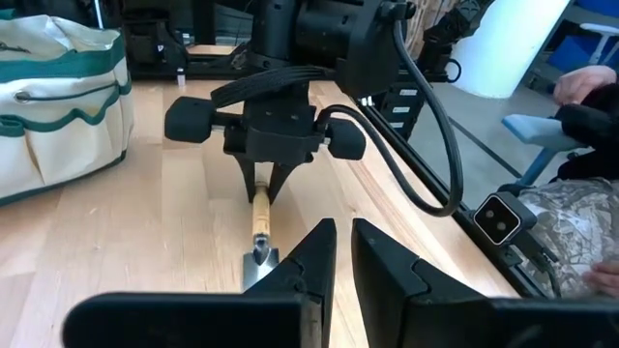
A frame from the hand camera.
[request] Would lining up on the bag at [65, 82] mean heading right? Reply YES or NO.
[reply] NO
[request] Which direction, up or down in its own view, must the hand go to point right at the bag at [65, 82]?
[reply] up
[request] Tell me how much farther the gripper must advance to line up with the bag at [65, 82].
[reply] 0.173 metres
